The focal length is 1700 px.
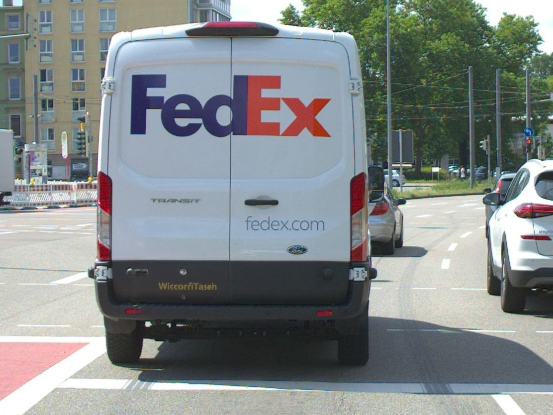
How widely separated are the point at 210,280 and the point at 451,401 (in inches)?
74.5

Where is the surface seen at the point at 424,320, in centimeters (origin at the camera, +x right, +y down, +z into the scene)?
(148, 112, 1707)

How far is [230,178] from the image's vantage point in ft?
38.6

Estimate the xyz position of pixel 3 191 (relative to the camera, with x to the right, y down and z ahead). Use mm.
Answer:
(-9880, -561, 61688)

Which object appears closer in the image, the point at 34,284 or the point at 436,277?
the point at 34,284

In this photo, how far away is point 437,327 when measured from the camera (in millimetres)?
16440

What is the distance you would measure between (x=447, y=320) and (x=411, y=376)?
15.1 feet

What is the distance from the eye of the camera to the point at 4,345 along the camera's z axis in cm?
1439

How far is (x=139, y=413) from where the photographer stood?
10.5 metres

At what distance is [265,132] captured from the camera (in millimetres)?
11749

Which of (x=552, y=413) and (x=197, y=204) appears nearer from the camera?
(x=552, y=413)

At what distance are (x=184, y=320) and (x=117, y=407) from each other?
107 cm

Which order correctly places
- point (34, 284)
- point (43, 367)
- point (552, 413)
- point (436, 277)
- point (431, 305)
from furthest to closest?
point (436, 277) → point (34, 284) → point (431, 305) → point (43, 367) → point (552, 413)

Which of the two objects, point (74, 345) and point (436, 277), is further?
point (436, 277)

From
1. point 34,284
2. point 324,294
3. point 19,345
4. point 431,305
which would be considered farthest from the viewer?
point 34,284

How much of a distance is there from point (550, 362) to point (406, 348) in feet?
5.04

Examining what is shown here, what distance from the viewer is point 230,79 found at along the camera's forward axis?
1179 cm

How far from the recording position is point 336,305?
11.7m

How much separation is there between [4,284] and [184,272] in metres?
10.4

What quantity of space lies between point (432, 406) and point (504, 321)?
621 centimetres

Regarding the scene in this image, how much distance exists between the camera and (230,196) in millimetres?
11744

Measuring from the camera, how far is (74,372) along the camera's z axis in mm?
12462

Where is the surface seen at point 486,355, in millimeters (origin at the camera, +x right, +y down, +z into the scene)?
(1703, 1192, 13856)
